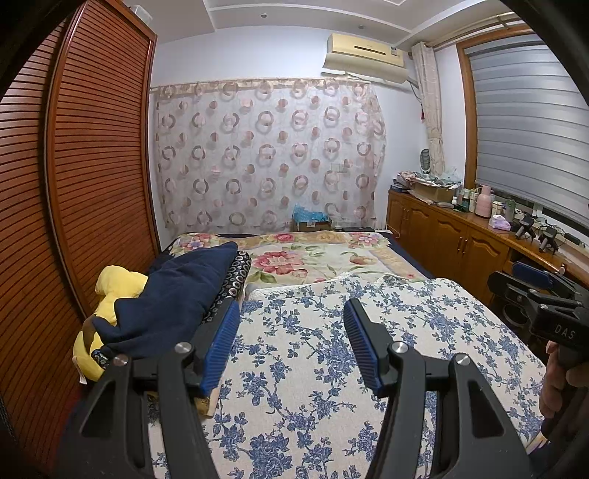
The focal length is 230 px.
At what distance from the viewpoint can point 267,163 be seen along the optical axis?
1999 millimetres

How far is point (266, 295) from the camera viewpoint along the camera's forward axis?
77.3 cm

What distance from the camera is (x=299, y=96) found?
178.2cm

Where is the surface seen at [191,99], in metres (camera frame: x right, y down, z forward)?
(-0.936, -1.353, 1.645)

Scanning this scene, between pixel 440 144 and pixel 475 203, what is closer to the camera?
pixel 475 203

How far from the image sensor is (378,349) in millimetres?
77

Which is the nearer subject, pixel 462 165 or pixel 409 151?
pixel 462 165

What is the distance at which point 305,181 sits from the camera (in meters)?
2.107

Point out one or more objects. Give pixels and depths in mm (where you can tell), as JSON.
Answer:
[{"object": "navy garment", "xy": [172, 299], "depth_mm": 277}, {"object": "wardrobe", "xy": [92, 165]}, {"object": "yellow plush toy", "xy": [113, 290], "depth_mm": 456}]

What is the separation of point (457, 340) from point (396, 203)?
206.1 centimetres

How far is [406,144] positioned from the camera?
2054 mm

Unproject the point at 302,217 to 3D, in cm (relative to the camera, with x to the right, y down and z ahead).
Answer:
(9.4, -24.8, 209.3)

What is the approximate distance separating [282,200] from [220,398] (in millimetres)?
2006

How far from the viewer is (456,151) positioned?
5.122 ft

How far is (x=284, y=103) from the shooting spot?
179.8 centimetres

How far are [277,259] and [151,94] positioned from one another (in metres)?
2.037

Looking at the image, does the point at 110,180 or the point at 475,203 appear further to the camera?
the point at 475,203

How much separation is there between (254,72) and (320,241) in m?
1.682
